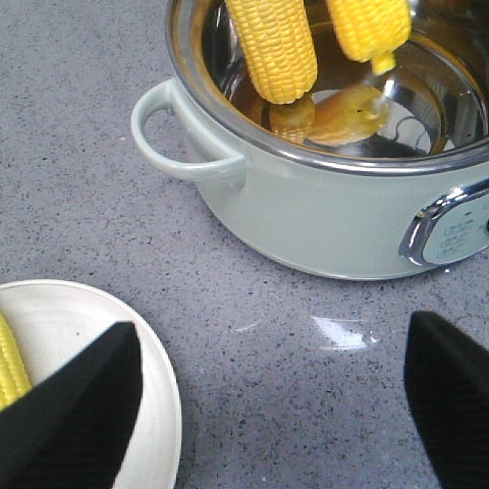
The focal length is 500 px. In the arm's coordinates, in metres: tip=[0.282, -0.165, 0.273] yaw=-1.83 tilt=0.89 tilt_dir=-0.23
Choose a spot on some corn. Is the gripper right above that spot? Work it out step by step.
Corn: at (274, 33)
Spot straight below the gripper: (275, 446)
Offset right in the image ≈ 0.000 m
Offset up in the image ≈ 0.227 m
Image right, in the arm's axes = (cos(yaw), sin(yaw)) = (cos(-1.83), sin(-1.83)) = (-0.256, -0.967)
Image up, in the arm's axes = (-sin(yaw), cos(yaw)) = (0.967, -0.256)
Move = offset right × image right + offset up × image up = 0.000 × (-0.256, -0.967) + 0.227 × (0.967, -0.256) = (0.220, -0.058) m
Goal = tip + move = (0.282, -0.165) + (0.220, -0.058) = (0.502, -0.223) m
Distance to move = √(0.220² + (-0.058)²) = 0.228 m
Lined up (within 0.02 m)? 0.228 ≥ 0.02, so no
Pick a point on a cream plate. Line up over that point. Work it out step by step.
Cream plate: at (56, 316)
Spot straight below the gripper: (275, 446)
Offset right in the image ≈ -0.143 m
Offset up in the image ≈ 0.077 m
Image right, in the arm's axes = (cos(yaw), sin(yaw)) = (cos(-1.83), sin(-1.83)) = (-0.256, -0.967)
Image up, in the arm's axes = (-sin(yaw), cos(yaw)) = (0.967, -0.256)
Move = offset right × image right + offset up × image up = -0.143 × (-0.256, -0.967) + 0.077 × (0.967, -0.256) = (0.111, 0.119) m
Goal = tip + move = (0.282, -0.165) + (0.111, 0.119) = (0.393, -0.046) m
Distance to move = √(0.111² + 0.119²) = 0.163 m
Lined up already (within 0.02 m)? 0.163 ≥ 0.02, so no
